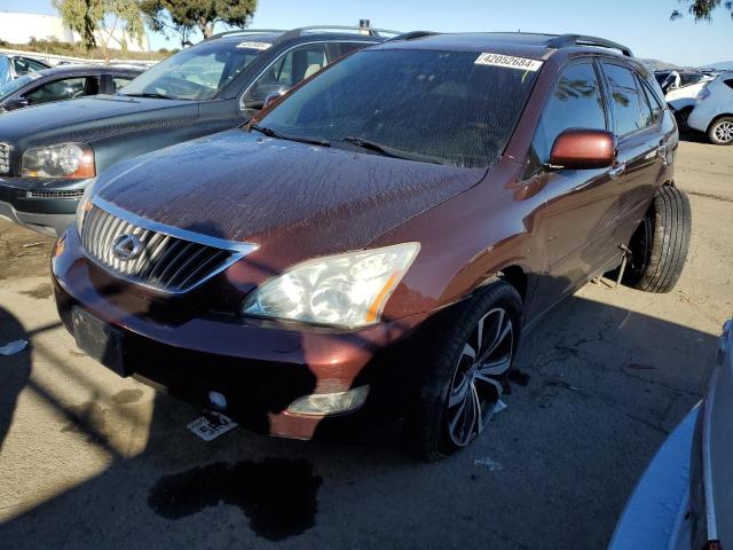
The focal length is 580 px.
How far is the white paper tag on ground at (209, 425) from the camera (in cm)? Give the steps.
Edges: (186, 426), (237, 425)
Real size ≈ 22.6 cm
Size in pixels = √((237 - 186)² + (426 - 425)²) = 51 px
Distance from the camera = focal length · real size / size in pixels = 580 · 22.6 / 51 = 257.0 cm
